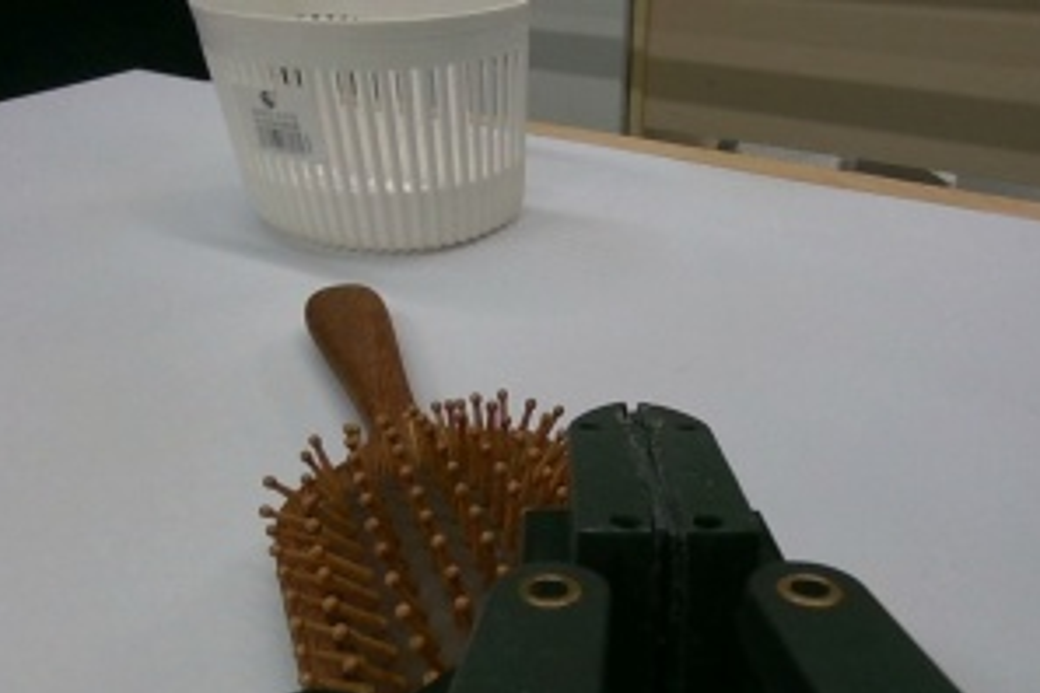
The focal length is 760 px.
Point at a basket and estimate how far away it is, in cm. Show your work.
Location: (365, 120)
Edge pixels: (229, 126), (527, 126)
Apparent size = 527 - 229 = 298 px
True size ≈ 13.6 cm
Depth = focal length · true size / apparent size = 760 · 13.6 / 298 = 34.7 cm
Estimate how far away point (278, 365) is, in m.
0.28
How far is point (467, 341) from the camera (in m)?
0.30
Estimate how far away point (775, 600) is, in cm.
6.8
